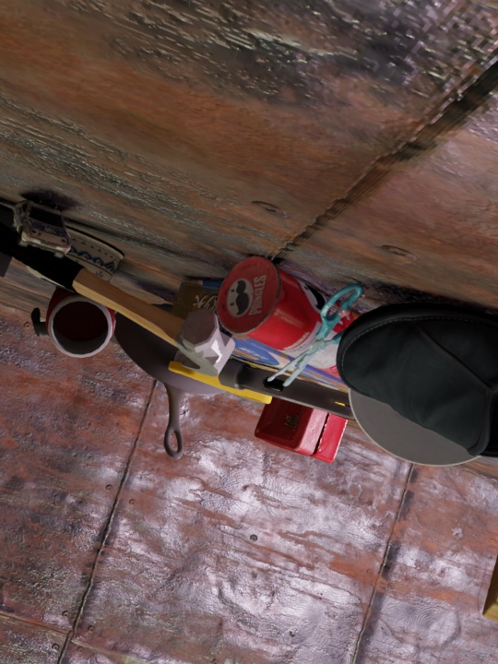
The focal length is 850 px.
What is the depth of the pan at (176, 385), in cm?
115.8
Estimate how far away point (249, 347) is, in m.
0.959
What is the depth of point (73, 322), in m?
1.071
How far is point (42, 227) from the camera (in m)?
0.803
